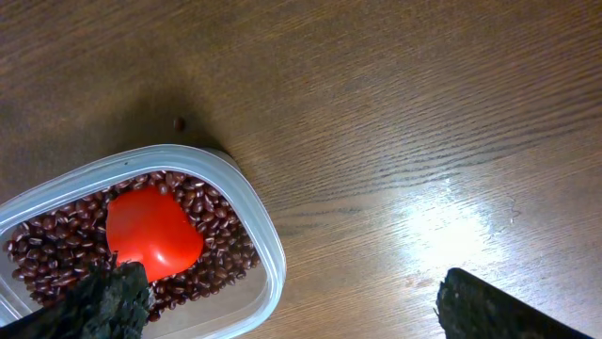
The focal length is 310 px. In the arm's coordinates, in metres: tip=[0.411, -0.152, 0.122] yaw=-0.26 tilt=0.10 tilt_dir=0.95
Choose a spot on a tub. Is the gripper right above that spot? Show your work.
Tub: at (266, 234)
Spot straight below the gripper: (292, 158)
Gap right in the picture ≈ -0.015 m
Gap up in the picture ≈ -0.019 m
Picture right, in the arm's axes = (cos(yaw), sin(yaw)) = (cos(-0.26), sin(-0.26)) = (0.966, -0.257)
Picture up, in the arm's axes = (-sin(yaw), cos(yaw)) = (0.257, 0.966)
Move = gap right × picture right + gap up × picture up = -0.015 × (0.966, -0.257) + (-0.019) × (0.257, 0.966) = (-0.019, -0.014) m
New position = tip + move = (0.411, -0.152) + (-0.019, -0.014) = (0.392, -0.166) m
Length of the move = √((-0.019)² + (-0.014)²) = 0.024 m
Lined up (within 0.02 m)? 0.024 ≥ 0.02, so no
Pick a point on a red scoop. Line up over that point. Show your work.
Red scoop: at (150, 234)
Spot straight below the gripper: (292, 158)
Gap right in the picture ≈ -0.079 m
Gap up in the picture ≈ -0.026 m
Picture right, in the arm's axes = (cos(yaw), sin(yaw)) = (cos(-0.26), sin(-0.26)) = (0.966, -0.257)
Picture up, in the arm's axes = (-sin(yaw), cos(yaw)) = (0.257, 0.966)
Move = gap right × picture right + gap up × picture up = -0.079 × (0.966, -0.257) + (-0.026) × (0.257, 0.966) = (-0.083, -0.005) m
New position = tip + move = (0.411, -0.152) + (-0.083, -0.005) = (0.328, -0.157) m
Length of the move = √((-0.083)² + (-0.005)²) = 0.083 m
Lined up already (within 0.02 m)? 0.083 ≥ 0.02, so no
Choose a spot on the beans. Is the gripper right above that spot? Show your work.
Beans: at (212, 239)
Spot straight below the gripper: (292, 158)
Gap right in the picture ≈ -0.050 m
Gap up in the picture ≈ -0.040 m
Picture right, in the arm's axes = (cos(yaw), sin(yaw)) = (cos(-0.26), sin(-0.26)) = (0.966, -0.257)
Picture up, in the arm's axes = (-sin(yaw), cos(yaw)) = (0.257, 0.966)
Move = gap right × picture right + gap up × picture up = -0.050 × (0.966, -0.257) + (-0.040) × (0.257, 0.966) = (-0.059, -0.026) m
New position = tip + move = (0.411, -0.152) + (-0.059, -0.026) = (0.352, -0.178) m
Length of the move = √((-0.059)² + (-0.026)²) = 0.064 m
Lined up (within 0.02 m)? 0.064 ≥ 0.02, so no
